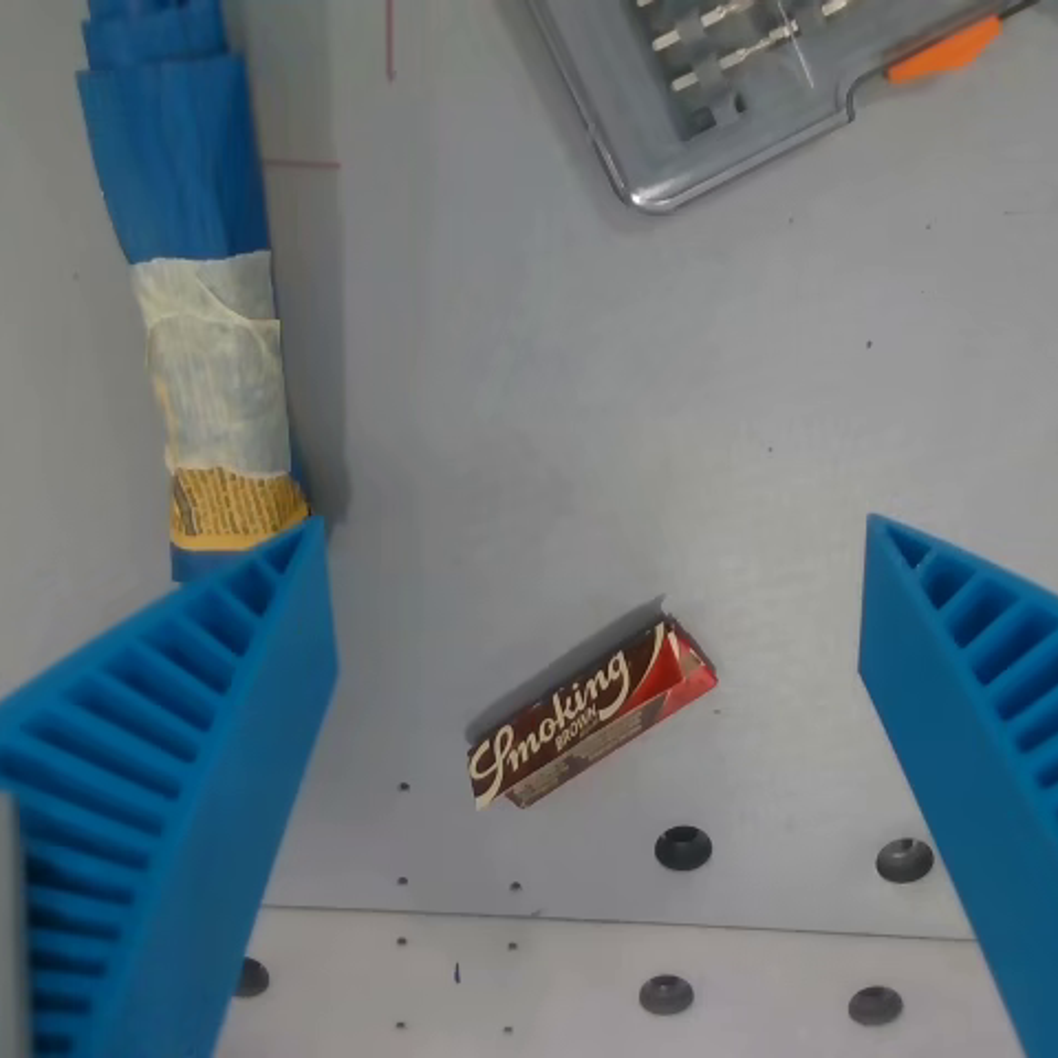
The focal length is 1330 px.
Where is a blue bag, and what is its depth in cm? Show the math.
Position in the image: (170, 155)
Endpoints: (134, 291), (273, 264)
Size in the image = √((273 - 134)² + (291 - 264)²) = 142 px
Real size ≈ 3.3 cm
Depth = focal length × real size / size in the image = 1330 × 3.3 / 142 = 30.9 cm
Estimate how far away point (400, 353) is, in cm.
35.1
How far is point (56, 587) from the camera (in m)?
0.380
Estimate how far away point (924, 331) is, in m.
0.350
